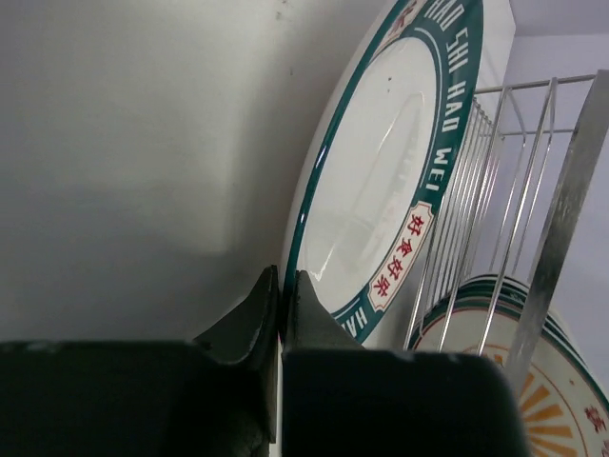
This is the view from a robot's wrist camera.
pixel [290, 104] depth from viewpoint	0.139 m.
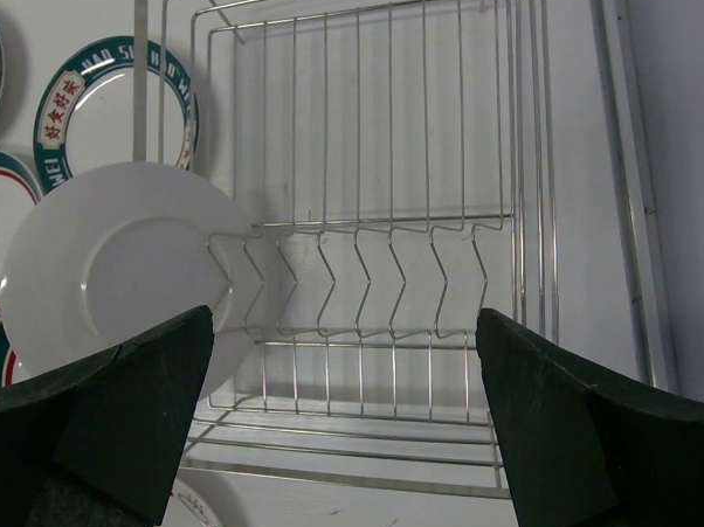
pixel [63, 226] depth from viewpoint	0.299 m.
